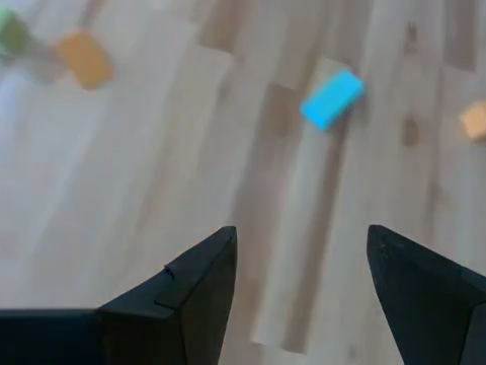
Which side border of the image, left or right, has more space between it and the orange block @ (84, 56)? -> right
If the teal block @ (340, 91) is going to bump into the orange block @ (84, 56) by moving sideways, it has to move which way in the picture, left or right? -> left
